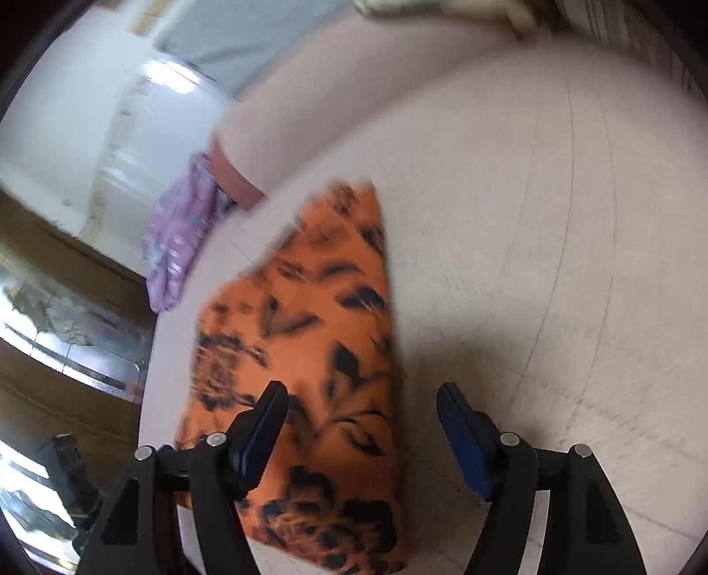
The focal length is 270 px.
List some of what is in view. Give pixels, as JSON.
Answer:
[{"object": "floor", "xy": [66, 287]}]

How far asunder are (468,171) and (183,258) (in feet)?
2.33

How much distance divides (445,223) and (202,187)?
70.5 cm

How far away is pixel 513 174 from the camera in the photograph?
0.500 ft

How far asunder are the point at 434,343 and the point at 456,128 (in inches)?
8.64

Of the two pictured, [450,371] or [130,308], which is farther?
[130,308]

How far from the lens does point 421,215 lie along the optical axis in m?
0.19

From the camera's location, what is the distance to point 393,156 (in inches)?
10.18

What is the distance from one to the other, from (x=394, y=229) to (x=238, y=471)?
187 mm

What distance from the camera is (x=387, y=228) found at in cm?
20.9

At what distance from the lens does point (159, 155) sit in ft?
2.42

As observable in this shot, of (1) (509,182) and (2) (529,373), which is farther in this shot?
(1) (509,182)

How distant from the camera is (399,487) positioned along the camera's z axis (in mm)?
118

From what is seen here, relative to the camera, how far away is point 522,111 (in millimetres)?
168

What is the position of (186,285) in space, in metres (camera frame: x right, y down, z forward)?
(-0.420, -0.055, 0.591)

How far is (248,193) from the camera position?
1.906ft

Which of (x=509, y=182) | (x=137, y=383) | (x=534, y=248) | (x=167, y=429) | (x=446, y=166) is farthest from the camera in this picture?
(x=137, y=383)

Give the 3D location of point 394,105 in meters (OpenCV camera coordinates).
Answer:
(0.061, -0.312, 0.336)
